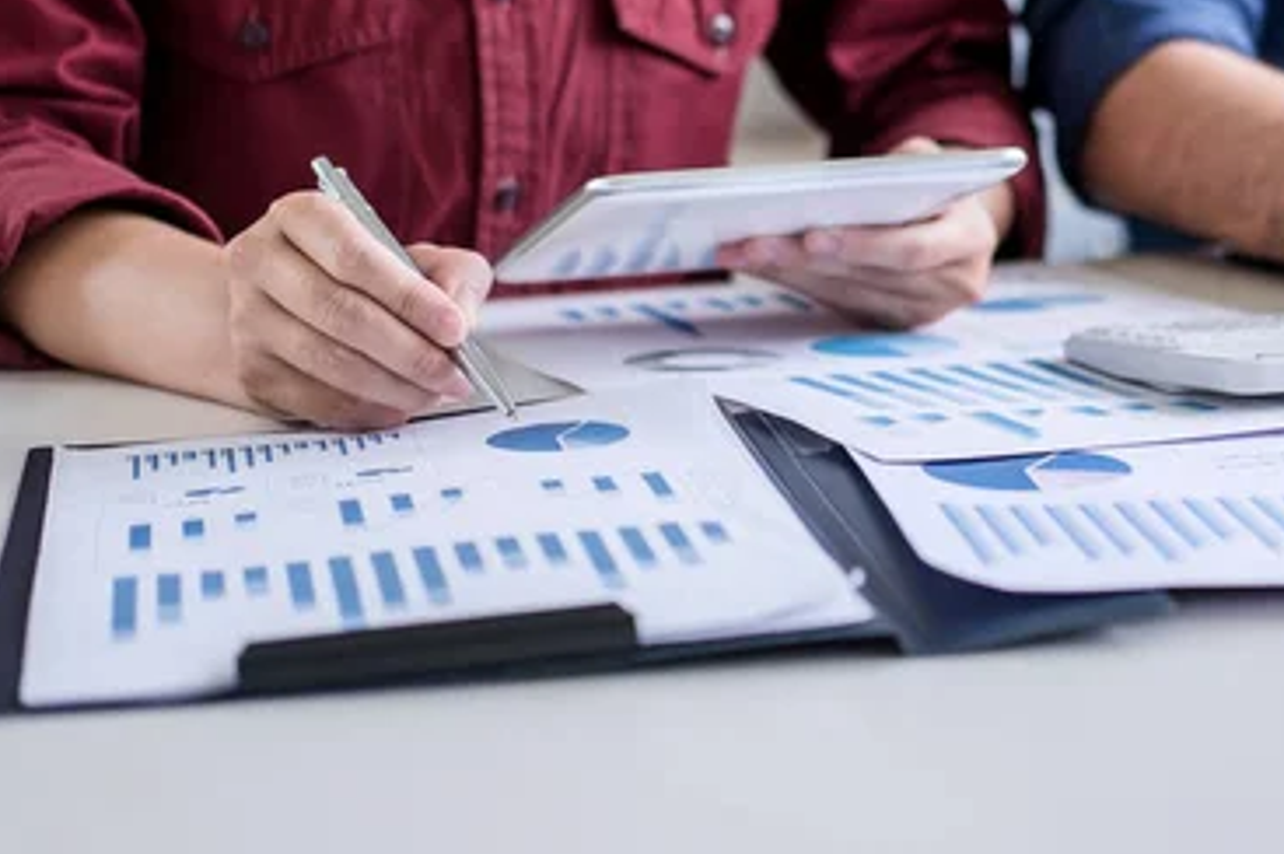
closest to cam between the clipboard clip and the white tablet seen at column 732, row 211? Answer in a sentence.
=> The clipboard clip sits closer.
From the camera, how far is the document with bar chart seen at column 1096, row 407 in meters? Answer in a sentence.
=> Its depth is about 1.20 metres.
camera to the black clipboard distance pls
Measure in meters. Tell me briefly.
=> Estimated at 0.95 metres.
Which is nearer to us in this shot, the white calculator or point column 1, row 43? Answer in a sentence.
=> The nearer one is the white calculator.
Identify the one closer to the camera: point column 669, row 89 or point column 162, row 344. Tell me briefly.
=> Looks like point column 162, row 344.
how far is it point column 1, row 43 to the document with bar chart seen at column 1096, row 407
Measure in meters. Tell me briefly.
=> About 0.50 metres.
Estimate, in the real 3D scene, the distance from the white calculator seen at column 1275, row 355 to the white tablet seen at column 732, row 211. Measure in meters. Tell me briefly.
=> Just about 0.21 metres.
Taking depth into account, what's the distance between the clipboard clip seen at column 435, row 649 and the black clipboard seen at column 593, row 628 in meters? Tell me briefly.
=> ~0.04 metres
